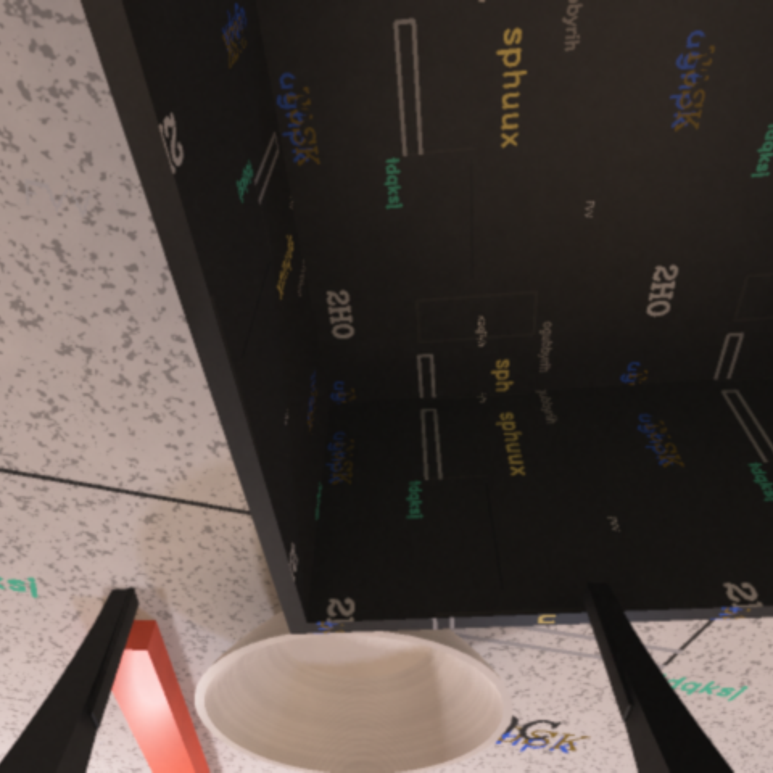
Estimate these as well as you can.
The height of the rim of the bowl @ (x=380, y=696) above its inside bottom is 0.035 meters.
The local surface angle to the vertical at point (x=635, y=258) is 90°.
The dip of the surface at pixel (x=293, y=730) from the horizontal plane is 52°.
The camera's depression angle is 51°.
